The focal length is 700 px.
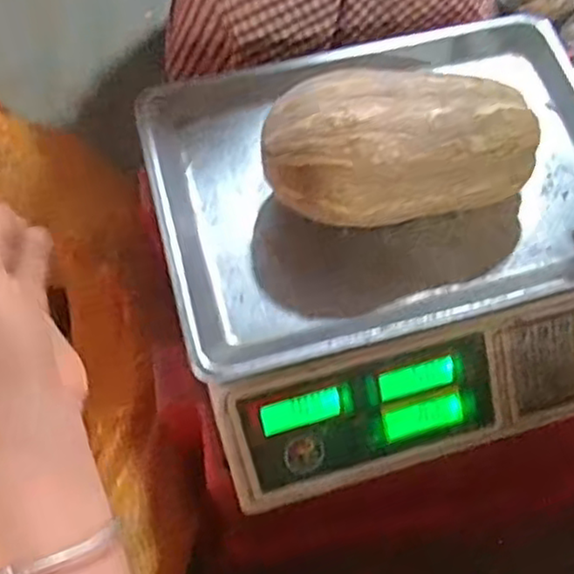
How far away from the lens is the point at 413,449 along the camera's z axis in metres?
0.513

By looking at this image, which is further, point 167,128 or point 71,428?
point 167,128

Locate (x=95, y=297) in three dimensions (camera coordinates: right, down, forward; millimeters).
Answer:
(-177, 11, 680)

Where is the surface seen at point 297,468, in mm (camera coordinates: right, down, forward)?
(8, 129, 495)

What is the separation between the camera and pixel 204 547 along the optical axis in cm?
71.4

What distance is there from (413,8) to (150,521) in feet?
1.703

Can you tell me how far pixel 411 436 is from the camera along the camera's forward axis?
1.663ft

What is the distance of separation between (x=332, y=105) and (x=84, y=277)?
0.350m

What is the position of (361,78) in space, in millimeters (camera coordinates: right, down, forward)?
(48, -133, 444)

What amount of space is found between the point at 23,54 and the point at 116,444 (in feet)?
2.726

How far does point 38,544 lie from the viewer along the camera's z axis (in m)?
0.301

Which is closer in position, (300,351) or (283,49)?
(300,351)

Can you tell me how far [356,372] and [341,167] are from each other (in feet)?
0.469

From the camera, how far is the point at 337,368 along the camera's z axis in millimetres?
472

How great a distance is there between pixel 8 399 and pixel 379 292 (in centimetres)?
24.9

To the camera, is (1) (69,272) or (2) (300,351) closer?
(2) (300,351)

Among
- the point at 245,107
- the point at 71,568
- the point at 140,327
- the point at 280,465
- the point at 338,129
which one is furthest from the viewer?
the point at 140,327

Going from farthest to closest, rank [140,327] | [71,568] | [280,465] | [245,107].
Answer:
1. [140,327]
2. [245,107]
3. [280,465]
4. [71,568]

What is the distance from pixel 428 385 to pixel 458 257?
0.310 feet

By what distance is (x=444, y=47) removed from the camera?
0.570 m

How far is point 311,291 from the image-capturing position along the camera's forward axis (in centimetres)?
48.6

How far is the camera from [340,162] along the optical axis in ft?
1.386

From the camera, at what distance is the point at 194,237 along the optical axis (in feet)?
1.615
